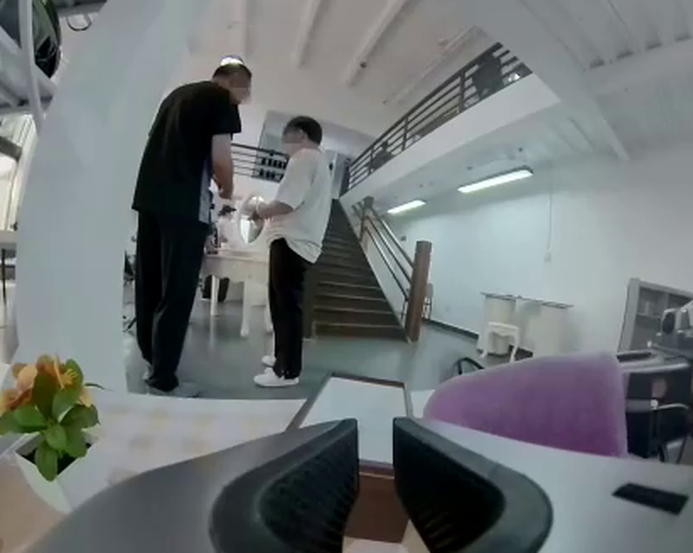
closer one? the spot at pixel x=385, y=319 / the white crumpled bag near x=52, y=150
I don't see the white crumpled bag anywhere in the frame.

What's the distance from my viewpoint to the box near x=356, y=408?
0.9 ft

